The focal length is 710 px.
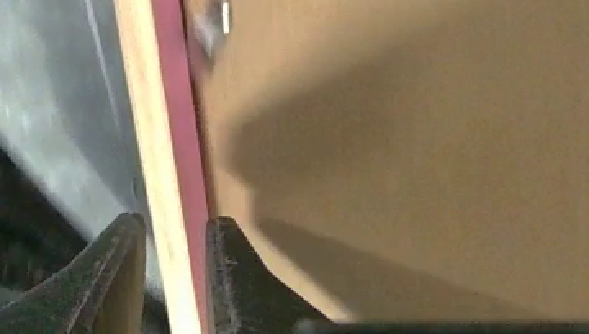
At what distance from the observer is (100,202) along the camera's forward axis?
253 millimetres

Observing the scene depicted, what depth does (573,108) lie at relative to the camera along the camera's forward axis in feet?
0.29

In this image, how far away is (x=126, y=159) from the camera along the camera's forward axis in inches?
8.71

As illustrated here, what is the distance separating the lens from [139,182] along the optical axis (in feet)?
0.72

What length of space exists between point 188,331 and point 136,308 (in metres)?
0.04

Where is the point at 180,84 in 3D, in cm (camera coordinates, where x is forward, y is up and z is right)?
(14.3, 1.7, -2.4)

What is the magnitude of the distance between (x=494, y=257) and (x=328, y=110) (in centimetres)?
3.4

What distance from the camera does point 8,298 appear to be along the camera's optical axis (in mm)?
171

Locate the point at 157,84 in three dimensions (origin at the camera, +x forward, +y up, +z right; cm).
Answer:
(14.2, 1.7, -2.8)

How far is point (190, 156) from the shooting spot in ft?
0.50

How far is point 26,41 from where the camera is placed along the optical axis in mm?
250

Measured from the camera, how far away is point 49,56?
0.24m

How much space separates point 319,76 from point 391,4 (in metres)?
0.02

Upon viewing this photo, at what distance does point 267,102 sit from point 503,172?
0.04 m

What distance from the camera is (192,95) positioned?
14.6cm

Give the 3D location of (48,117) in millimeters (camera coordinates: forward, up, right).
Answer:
(259, 19, -94)

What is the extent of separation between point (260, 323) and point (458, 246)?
0.04 metres
